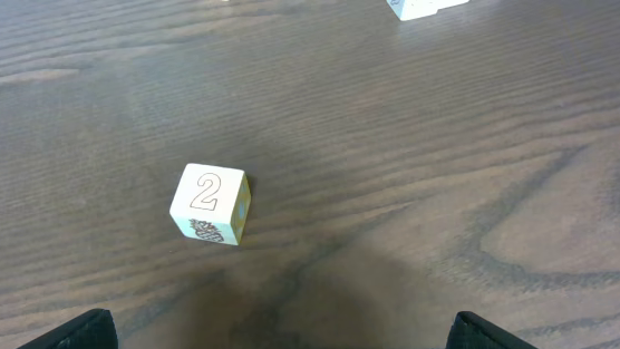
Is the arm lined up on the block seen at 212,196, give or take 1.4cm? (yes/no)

No

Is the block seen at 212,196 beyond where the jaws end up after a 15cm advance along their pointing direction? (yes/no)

No

